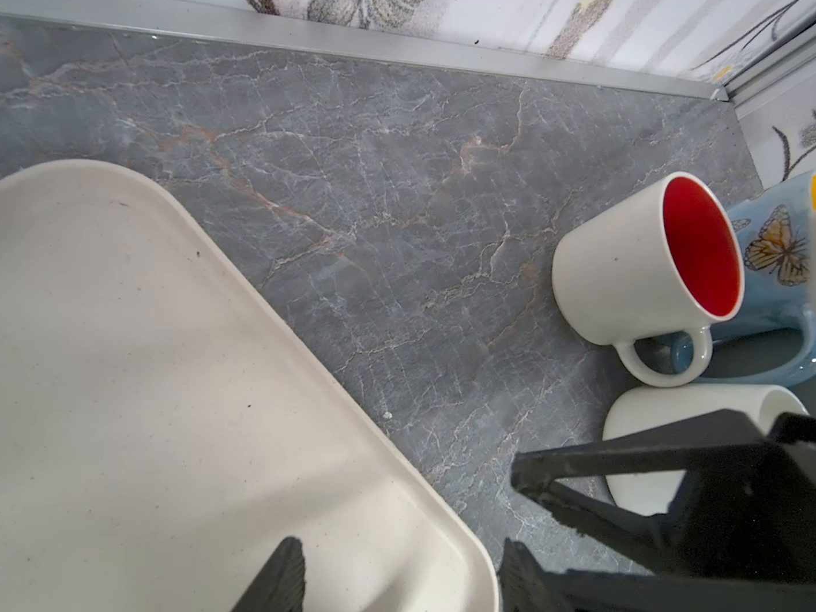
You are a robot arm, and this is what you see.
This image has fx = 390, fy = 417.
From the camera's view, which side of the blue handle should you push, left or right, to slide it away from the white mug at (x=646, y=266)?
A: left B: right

A: left

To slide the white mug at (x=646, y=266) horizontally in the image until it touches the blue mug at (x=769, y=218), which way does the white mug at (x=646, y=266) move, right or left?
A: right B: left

A: right

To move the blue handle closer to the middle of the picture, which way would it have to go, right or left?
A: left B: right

A: left

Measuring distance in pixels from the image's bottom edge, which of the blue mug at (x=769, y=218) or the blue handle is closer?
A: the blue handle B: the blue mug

A: the blue handle

